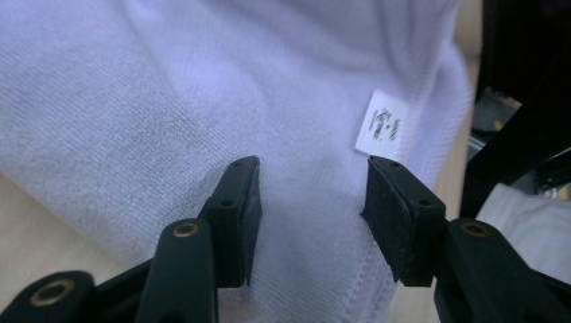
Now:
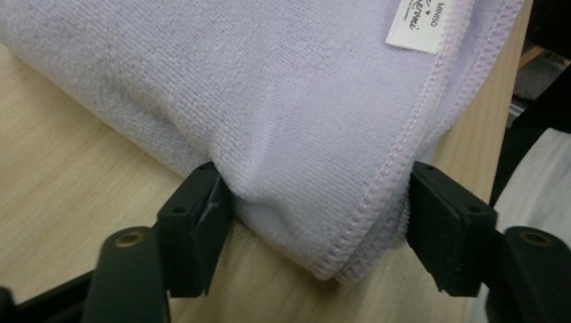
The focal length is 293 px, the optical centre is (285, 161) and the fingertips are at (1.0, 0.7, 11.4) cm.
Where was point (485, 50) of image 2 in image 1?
[435, 156]
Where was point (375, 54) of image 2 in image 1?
[344, 161]
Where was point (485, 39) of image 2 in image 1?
[435, 147]
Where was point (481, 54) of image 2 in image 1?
[432, 159]
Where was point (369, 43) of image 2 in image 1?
[339, 151]
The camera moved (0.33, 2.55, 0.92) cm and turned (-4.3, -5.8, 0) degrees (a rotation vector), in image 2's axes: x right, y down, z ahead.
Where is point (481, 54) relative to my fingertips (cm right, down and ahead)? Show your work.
In image 1: (432, 159)
Lens distortion: small
Without the rotation = (432, 159) rotated by (4.3, 5.8, 0) degrees = (472, 136)
Shift in y = 136 - 54 = 82 px
Pixels from centre = 136 - 161 = -25 px
Depth = (focal length * move down - pixels from centre * move ahead) / shift = (293 * 2.55 - (-25) * 0.92) / 82 = (747.15 - (-23)) / 82 = 770.15 / 82 = 9.4 cm
Right of the camera = (x - centre x) * depth / focal length = (481 - 285) * 9.4 / 293 = 6.3 cm
Down from the camera = (y - centre y) * depth / focal length = (54 - 161) * 9.4 / 293 = -3.4 cm
Offset = (right, down, depth) - fingertips = (6.3, -3.4, 9.4) - (1.0, 0.7, 11.4) = (5.3, -4.1, -2.0) cm
Between the fingers? no
